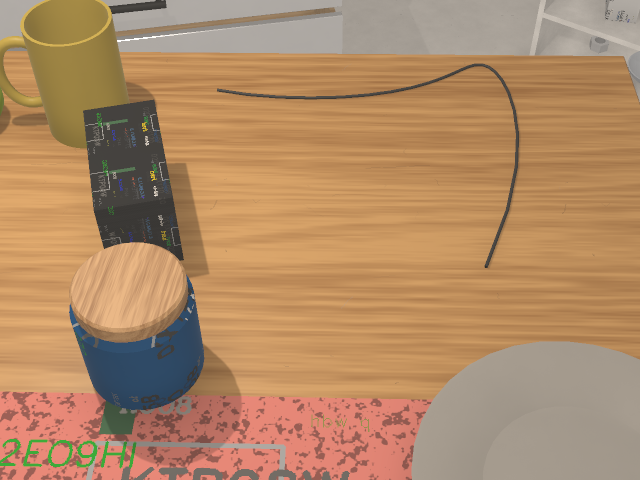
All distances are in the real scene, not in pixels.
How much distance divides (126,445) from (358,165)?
1.100 feet

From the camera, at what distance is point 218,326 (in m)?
0.709

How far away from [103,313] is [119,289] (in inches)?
0.85

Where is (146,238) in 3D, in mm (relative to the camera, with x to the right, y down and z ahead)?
(-139, -1, 725)

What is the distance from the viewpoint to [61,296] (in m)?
0.730

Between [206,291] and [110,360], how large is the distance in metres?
0.141

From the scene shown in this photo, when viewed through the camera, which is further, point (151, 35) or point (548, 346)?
point (151, 35)

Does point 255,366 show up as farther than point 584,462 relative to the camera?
Yes

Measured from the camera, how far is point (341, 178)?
821mm

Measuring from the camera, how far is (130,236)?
2.360 feet

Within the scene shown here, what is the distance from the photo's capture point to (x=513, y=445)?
632mm

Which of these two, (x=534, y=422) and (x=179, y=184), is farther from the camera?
(x=179, y=184)

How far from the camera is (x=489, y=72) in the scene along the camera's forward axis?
92.5cm

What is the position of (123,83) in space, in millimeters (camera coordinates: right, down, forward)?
(-182, -145, 839)

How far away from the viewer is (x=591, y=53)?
2086 mm

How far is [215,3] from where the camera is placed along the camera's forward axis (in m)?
1.309

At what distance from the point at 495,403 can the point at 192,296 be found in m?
0.228
